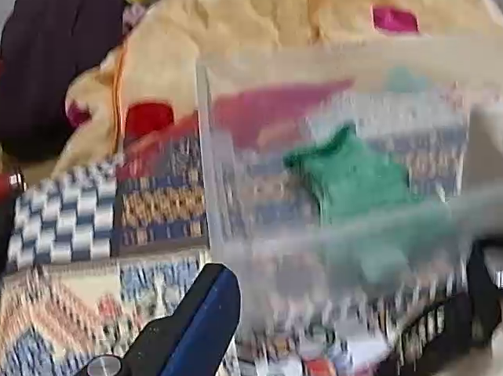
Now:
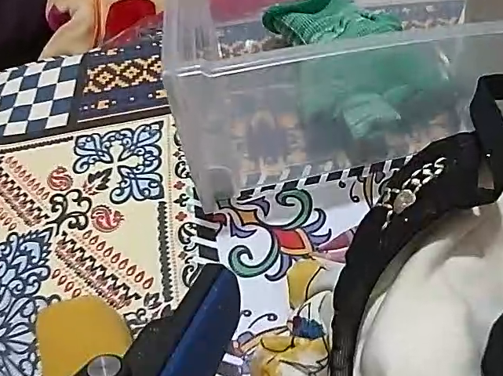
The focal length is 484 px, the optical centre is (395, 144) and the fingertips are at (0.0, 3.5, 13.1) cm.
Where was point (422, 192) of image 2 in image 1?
[428, 346]
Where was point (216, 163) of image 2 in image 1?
[252, 305]
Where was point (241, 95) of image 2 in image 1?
[273, 252]
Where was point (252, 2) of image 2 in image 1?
[269, 119]
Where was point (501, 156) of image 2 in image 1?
[490, 310]
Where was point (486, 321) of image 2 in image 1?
out of view
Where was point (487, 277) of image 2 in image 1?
out of view
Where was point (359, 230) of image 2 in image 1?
[378, 371]
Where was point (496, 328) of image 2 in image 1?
out of view
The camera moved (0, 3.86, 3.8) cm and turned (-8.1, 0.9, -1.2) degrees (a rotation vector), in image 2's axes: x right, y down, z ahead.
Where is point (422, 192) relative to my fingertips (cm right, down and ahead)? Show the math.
Match in image 1: (428, 346)
Lens distortion: too large to triangulate
Depth ≈ 15.5 cm
Right of the camera = (x - centre x) · depth / focal length = (422 - 395) · 15.5 / 484 = 0.9 cm
Down from the camera = (y - centre y) · depth / focal length = (192 - 144) · 15.5 / 484 = 1.5 cm
Offset = (right, down, depth) - fingertips = (0.9, 1.5, 15.5) - (0.0, 3.5, 13.1) = (0.9, -2.0, 2.4) cm
Between the fingers? no
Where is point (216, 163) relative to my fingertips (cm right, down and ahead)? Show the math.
Match in image 1: (252, 305)
Lens distortion: too large to triangulate
Depth ≈ 18.2 cm
Right of the camera ≈ -7.1 cm
Down from the camera ≈ 0.8 cm
Offset = (right, down, depth) - fingertips = (-7.1, 0.8, 18.2) - (0.0, 3.5, 13.1) = (-7.1, -2.7, 5.1) cm
Between the fingers? no
